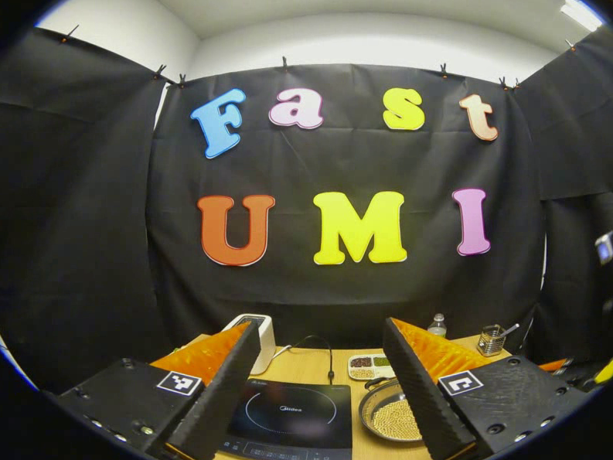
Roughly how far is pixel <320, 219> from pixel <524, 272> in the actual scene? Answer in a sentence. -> Going straight from pixel <320, 219> to pixel <524, 272> covers 35.5 inches.
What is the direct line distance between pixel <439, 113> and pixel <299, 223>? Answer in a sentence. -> The segment joining pixel <439, 113> and pixel <299, 223> has a length of 31.6 inches.
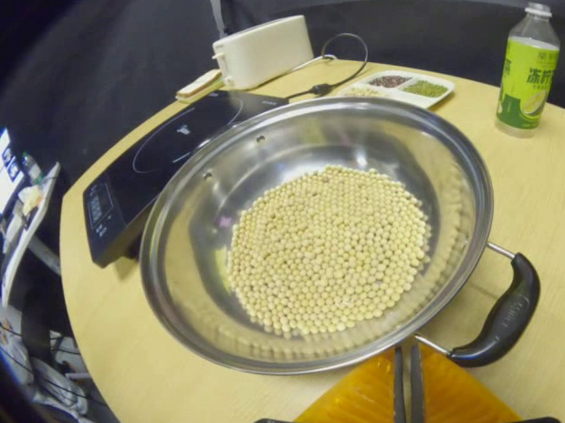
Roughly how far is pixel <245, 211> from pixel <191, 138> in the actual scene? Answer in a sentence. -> Going straight from pixel <245, 211> to pixel <191, 138> covers 8.4 inches.
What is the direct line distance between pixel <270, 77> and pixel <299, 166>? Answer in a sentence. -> The segment joining pixel <270, 77> and pixel <299, 166> has a length of 18.3 inches.
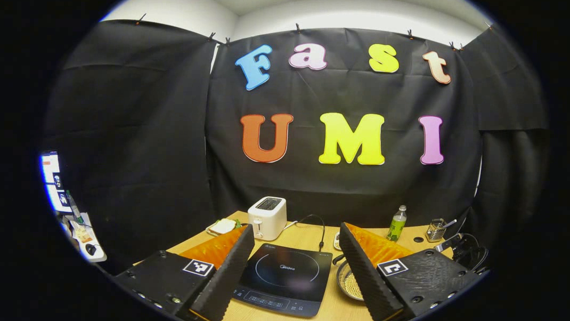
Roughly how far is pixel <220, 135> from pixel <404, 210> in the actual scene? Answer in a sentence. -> Going straight from pixel <220, 135> to pixel <404, 210> covers 41.1 inches.
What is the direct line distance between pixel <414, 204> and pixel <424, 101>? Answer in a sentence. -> The segment joining pixel <414, 204> and pixel <424, 101> has a length of 25.9 inches.
